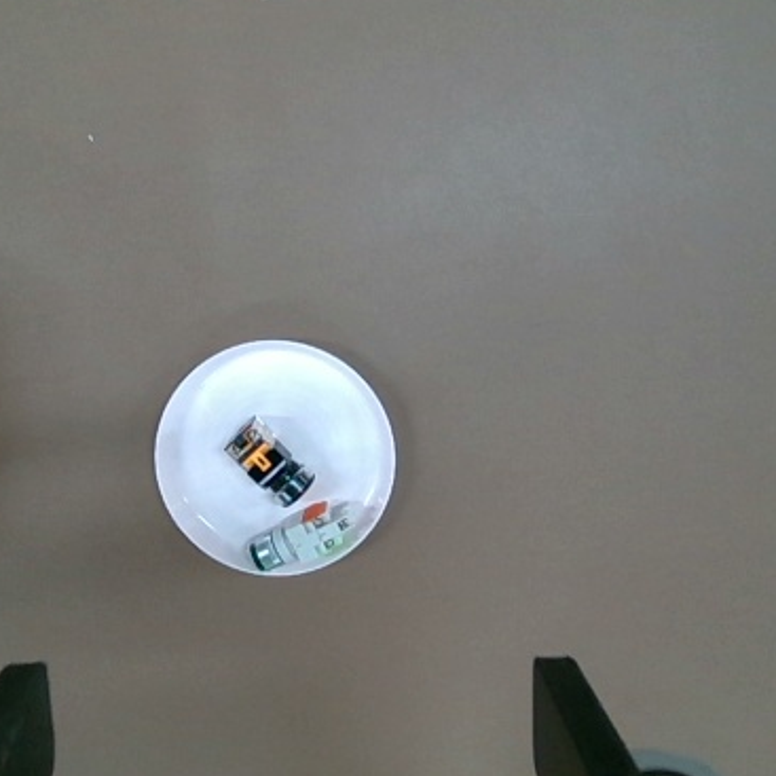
Prompt: My fingers vs the orange switch seen at (267, 462): how far apart, left to right?
1. 4.3 cm right
2. 4.3 cm left
Response: 2

Prompt: how far forward must the claw go to be level with the orange switch seen at (267, 462)
1. 20.7 cm
2. 30.3 cm
3. 44.3 cm
4. 64.8 cm
Response: 3

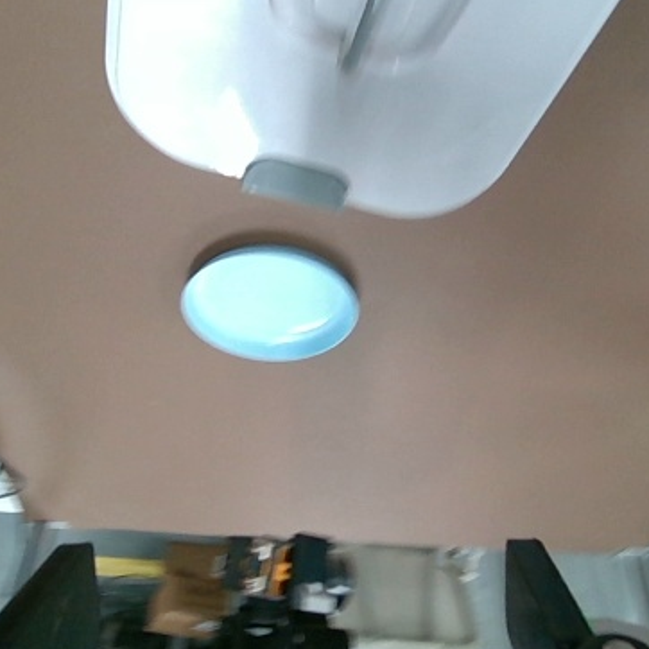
Prompt: My fingers vs the box seen at (363, 29): how far apart, left to right?
1. 2.0 cm left
2. 2.0 cm right
Response: 2

Prompt: how far forward must the claw go to be level with the box seen at (363, 29)
1. 11.1 cm
2. 21.0 cm
Response: 2

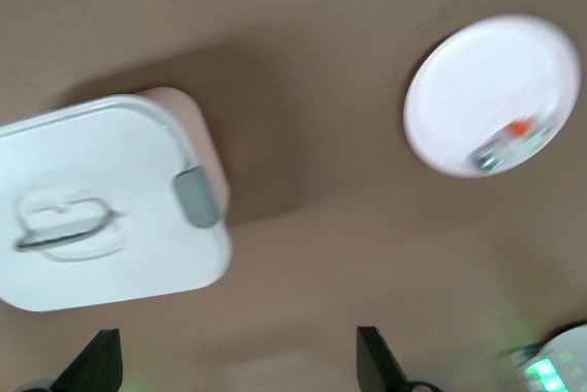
Prompt: My fingers vs the pink plate seen at (491, 93): how far apart, left to right?
1. 28.1 cm right
2. 28.1 cm left
Response: 1

Prompt: how far forward must the claw go to be level with the box seen at (79, 214)
1. 12.9 cm
2. 6.0 cm
3. 27.9 cm
4. 60.5 cm
Response: 3

